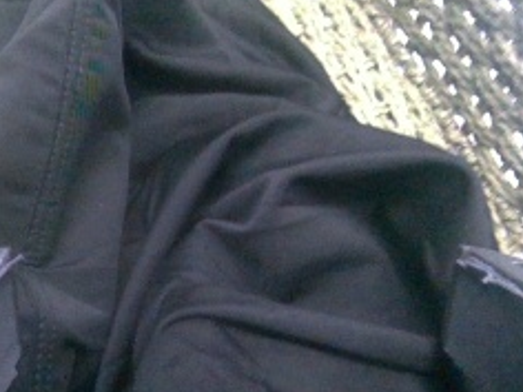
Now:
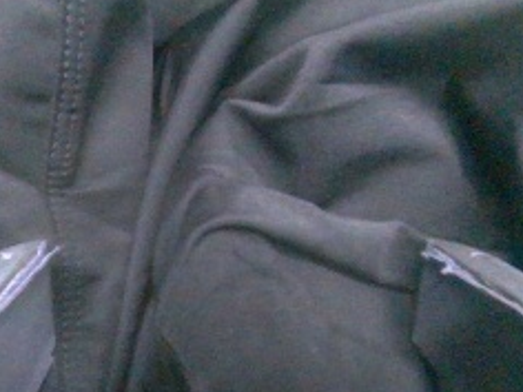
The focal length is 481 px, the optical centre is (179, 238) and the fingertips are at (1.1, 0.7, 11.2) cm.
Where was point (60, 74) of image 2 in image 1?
[44, 173]
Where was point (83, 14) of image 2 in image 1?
[70, 132]
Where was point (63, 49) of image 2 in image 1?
[50, 155]
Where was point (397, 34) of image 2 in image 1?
[335, 173]
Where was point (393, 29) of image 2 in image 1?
[331, 169]
